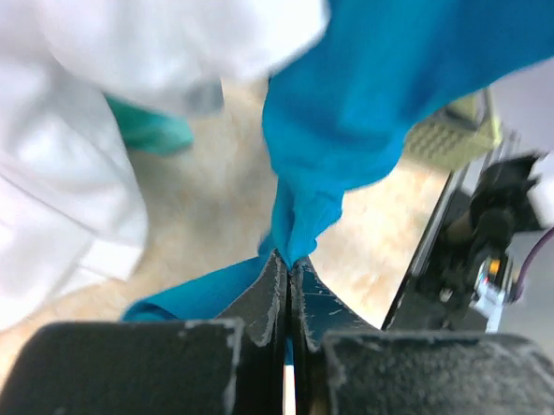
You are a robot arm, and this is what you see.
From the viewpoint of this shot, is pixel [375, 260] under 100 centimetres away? Yes
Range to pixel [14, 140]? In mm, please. About 210 millimetres.
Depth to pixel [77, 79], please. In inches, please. It's about 8.9 inches away.
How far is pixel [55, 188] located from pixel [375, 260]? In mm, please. Estimated: 353 millimetres.
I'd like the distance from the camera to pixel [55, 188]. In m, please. 0.263 metres or so.
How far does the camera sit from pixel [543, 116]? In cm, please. Roughly 63.8 centimetres from the viewpoint.
